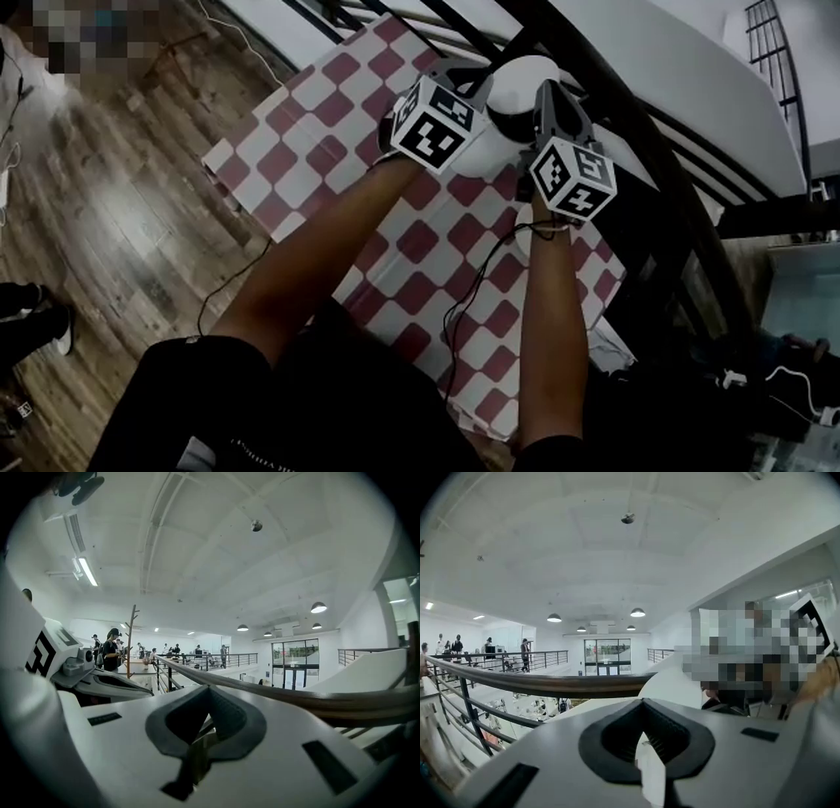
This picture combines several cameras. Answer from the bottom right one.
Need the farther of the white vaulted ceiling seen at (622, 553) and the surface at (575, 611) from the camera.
The surface at (575, 611).
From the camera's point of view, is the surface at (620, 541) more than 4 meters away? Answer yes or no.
No.
